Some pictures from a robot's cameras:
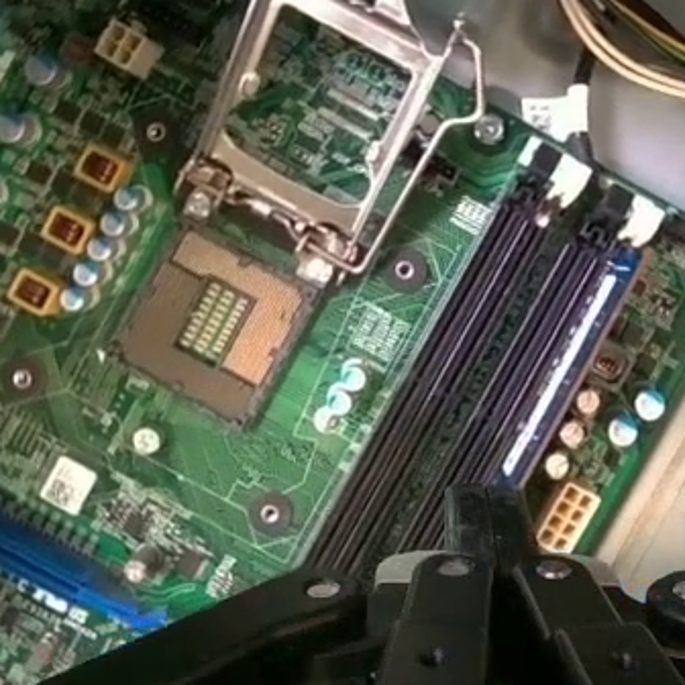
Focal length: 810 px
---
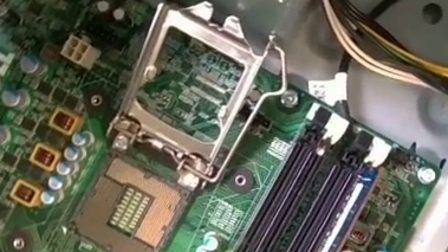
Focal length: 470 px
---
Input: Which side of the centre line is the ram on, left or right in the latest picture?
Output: right
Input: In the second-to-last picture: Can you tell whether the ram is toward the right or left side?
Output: right
